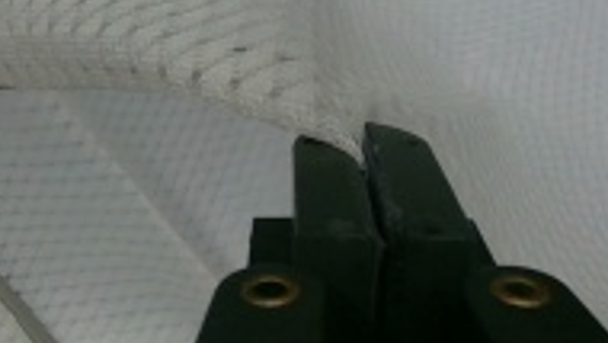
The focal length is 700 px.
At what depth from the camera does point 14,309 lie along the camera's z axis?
0.811ft

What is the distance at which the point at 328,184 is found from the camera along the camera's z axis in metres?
0.091

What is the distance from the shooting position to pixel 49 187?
266 millimetres

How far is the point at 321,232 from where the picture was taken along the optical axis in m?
0.080

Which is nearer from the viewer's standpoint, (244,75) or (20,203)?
(244,75)

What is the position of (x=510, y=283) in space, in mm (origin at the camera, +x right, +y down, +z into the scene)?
(22, 12, 75)

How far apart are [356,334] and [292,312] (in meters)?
0.016

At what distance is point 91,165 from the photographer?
0.888 ft

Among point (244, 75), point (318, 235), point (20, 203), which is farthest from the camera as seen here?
point (20, 203)

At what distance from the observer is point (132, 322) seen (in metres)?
0.249

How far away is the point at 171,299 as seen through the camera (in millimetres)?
253

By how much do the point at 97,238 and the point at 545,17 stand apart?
217 mm

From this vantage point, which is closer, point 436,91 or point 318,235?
point 318,235

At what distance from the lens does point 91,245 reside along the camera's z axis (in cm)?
25.9

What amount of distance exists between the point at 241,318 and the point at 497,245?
0.218m

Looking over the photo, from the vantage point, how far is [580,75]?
0.305m

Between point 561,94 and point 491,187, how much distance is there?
5.7 centimetres

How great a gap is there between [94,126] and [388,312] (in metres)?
0.219

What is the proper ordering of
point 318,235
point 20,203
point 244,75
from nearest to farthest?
point 318,235
point 244,75
point 20,203

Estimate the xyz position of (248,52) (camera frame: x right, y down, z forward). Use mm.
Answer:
(-10, -21, 120)

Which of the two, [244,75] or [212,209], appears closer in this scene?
[244,75]

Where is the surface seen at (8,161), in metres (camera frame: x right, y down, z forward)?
(-0.115, -0.004, 0.269)
